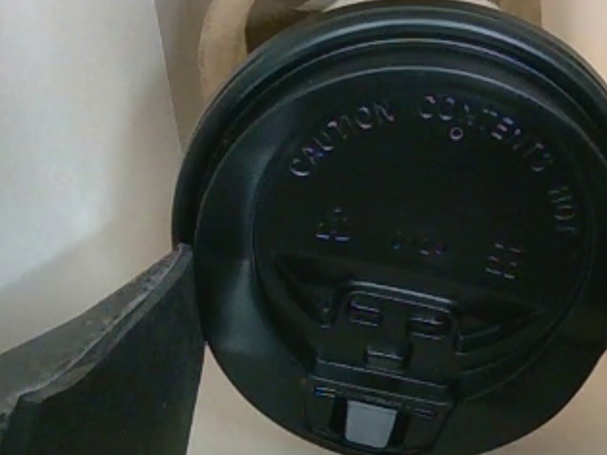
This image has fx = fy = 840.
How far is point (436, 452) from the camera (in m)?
0.16
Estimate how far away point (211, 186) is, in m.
0.14
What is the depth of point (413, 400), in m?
0.15
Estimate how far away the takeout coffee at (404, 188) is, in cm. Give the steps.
Actual span ≈ 8.6 cm
Opposite edges: (355, 8), (477, 454)
Span in pixels = sqrt((477 - 355)^2 + (454 - 8)^2) = 462 px
Depth = focal length * actual span / span in pixels = 840 * 8.6 / 462 = 15.6 cm
